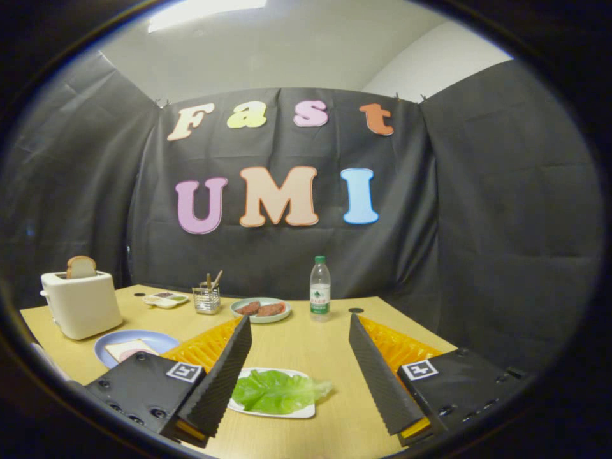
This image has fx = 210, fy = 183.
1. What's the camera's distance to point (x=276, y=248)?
976mm.
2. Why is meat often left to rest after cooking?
So it keeps more of its juices
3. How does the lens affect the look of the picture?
Wide fisheye view with dark, rounded edges
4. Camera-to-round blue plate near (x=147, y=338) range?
313mm.
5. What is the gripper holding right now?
Nothing, its jaws are open
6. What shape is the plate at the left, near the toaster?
It is round.
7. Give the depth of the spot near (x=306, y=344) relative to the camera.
436mm.
